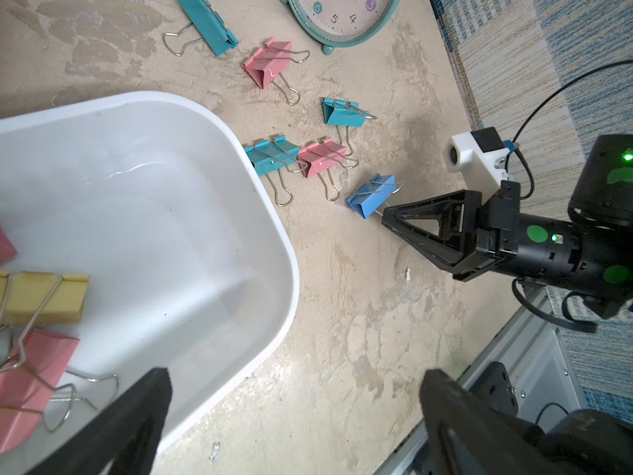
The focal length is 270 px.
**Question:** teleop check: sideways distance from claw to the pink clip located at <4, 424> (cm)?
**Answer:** Left 15.1 cm

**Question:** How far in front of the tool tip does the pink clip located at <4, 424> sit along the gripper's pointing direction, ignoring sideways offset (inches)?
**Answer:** 0.7 in

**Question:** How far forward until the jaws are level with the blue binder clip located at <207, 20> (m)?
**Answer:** 0.217 m

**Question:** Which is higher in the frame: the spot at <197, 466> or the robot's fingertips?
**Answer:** The robot's fingertips

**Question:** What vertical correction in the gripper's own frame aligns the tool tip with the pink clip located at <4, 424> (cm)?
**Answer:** Down 5.6 cm

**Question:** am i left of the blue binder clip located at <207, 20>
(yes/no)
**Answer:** No

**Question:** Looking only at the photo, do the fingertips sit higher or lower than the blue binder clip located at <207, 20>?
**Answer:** Lower

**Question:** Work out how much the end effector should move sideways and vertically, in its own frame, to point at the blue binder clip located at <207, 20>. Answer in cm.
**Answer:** Left 7.8 cm, then up 13.5 cm

